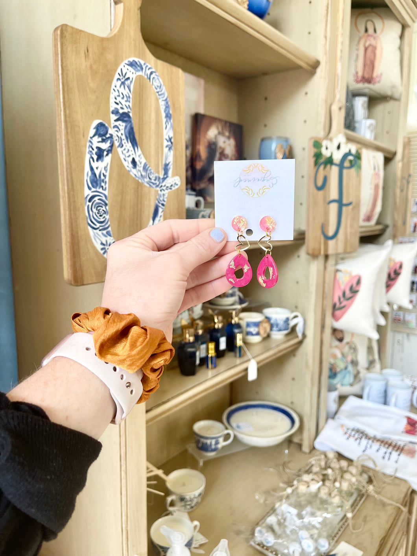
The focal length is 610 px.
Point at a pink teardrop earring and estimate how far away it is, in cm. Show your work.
Pixel: (268, 257)
Edges: (267, 216), (267, 287)
Span in the image = 287 - 216 = 71 px
True span ≈ 5.9 cm
Distance from the camera = focal length × true span / span in the image = 610 × 5.9 / 71 = 50.7 cm
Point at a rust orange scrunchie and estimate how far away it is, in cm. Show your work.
Pixel: (127, 344)
Edges: (74, 313), (163, 370)
Span in the image = √((163 - 74)² + (370 - 313)²) = 106 px
True span ≈ 7.8 cm
Distance from the camera = focal length × true span / span in the image = 610 × 7.8 / 106 = 44.9 cm
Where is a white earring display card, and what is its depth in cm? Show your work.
Pixel: (255, 196)
Edges: (214, 182), (293, 208)
Span in the image = √((293 - 214)² + (208 - 182)²) = 83 px
True span ≈ 6.8 cm
Distance from the camera = focal length × true span / span in the image = 610 × 6.8 / 83 = 50.0 cm
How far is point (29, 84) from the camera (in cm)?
67.0
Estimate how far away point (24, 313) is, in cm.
74.8
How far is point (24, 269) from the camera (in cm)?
72.8
